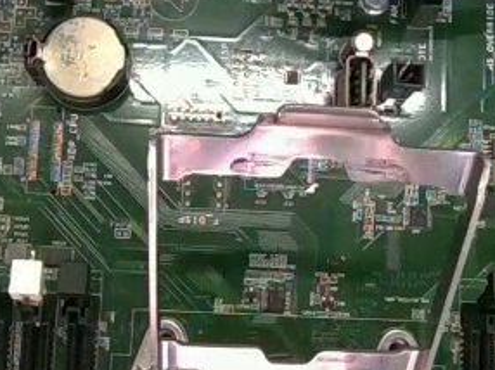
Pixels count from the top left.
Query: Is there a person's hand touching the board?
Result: No, there is no hand in view.
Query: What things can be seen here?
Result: Green circuit board, metal bracket, coin battery, USB-style port, black slots, small connectors and chips
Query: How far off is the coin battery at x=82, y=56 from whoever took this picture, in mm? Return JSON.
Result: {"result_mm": 162}
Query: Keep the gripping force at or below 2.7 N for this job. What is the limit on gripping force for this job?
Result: 2.7 N
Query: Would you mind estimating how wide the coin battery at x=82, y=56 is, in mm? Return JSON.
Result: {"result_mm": 23}
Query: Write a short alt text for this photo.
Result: A close view from above of a green circuit board with a shiny metal bracket over it.
